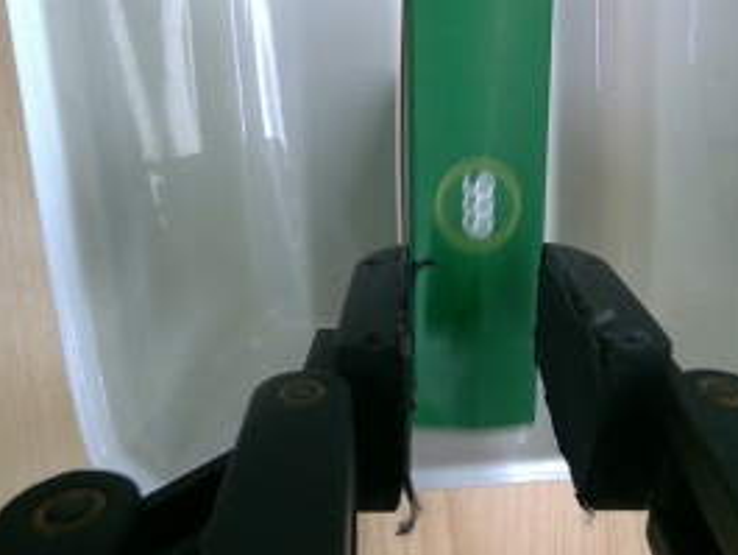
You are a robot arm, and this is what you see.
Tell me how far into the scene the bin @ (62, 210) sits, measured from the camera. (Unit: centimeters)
13.6 centimeters

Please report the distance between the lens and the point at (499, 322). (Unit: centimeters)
9.4 centimeters

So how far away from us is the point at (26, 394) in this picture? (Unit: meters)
0.283 meters

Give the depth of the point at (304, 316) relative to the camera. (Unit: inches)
10.6 inches

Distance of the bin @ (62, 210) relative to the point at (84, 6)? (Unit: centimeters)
5.5 centimeters

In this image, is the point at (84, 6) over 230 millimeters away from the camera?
No

